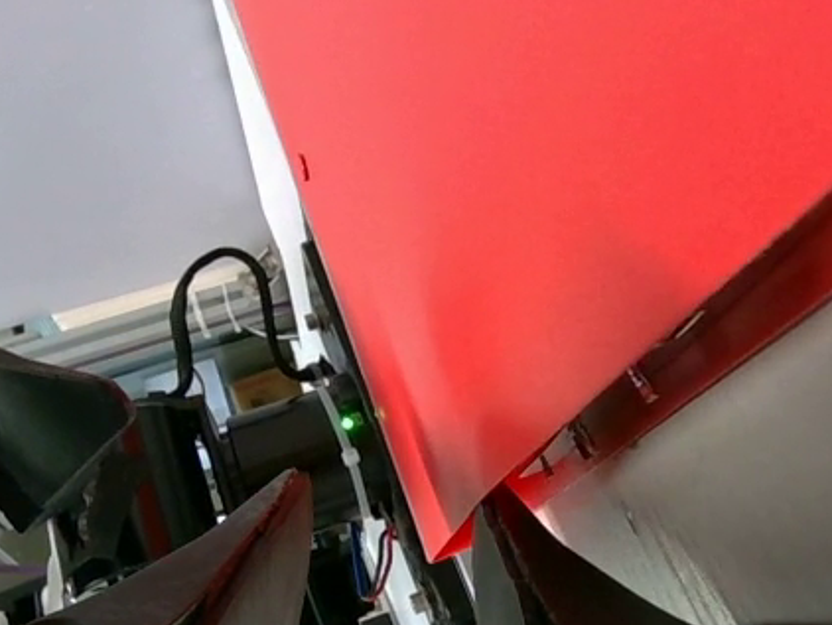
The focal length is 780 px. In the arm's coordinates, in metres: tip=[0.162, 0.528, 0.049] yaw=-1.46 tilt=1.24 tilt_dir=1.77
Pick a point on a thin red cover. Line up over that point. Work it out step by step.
Thin red cover: pixel (553, 119)
Where the gripper would land: (470, 465)
Offset right in the picture ≈ 0.003 m
Offset up in the picture ≈ 0.079 m
Picture right, in the arm's axes = (cos(yaw), sin(yaw)) = (cos(-1.46), sin(-1.46)) = (0.111, -0.994)
Picture up, in the arm's axes = (-sin(yaw), cos(yaw)) = (0.994, 0.111)
Move = offset right · picture right + offset up · picture up = 0.003 · (0.111, -0.994) + 0.079 · (0.994, 0.111) = (0.079, 0.006) m
Goal = tip + move = (0.162, 0.528) + (0.079, 0.006) = (0.241, 0.534) m
Distance to move = √(0.079² + 0.006²) = 0.079 m
Lined up to begin with (within 0.02 m)? 0.079 ≥ 0.02, so no
